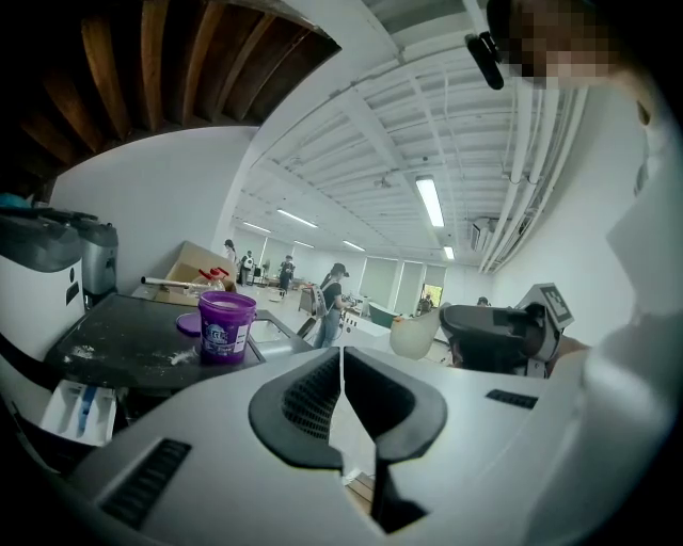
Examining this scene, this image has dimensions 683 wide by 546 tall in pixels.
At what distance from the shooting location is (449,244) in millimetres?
3535

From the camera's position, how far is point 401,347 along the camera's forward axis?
163 millimetres

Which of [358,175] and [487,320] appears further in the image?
[358,175]

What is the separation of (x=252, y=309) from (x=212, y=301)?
162mm

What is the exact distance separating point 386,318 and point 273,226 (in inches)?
189.64

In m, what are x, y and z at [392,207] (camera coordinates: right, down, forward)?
(0.991, -1.190, 2.885)

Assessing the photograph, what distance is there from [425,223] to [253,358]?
3156 millimetres

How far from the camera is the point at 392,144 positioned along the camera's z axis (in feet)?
4.51

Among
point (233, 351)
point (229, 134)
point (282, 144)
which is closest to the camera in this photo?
point (233, 351)

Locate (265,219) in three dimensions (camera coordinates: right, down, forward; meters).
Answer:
(-2.434, -1.650, 4.859)

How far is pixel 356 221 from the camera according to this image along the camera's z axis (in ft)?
12.82

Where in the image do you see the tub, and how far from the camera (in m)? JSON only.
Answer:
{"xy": [226, 328], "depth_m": 0.352}

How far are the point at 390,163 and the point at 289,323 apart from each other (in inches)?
156.08

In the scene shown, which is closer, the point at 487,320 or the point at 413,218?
the point at 487,320

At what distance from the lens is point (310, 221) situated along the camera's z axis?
4.60 meters

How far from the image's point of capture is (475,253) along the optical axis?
3665 mm

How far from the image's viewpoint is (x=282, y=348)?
1.04 m

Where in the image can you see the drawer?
(78, 413)

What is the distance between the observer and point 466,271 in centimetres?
404.2
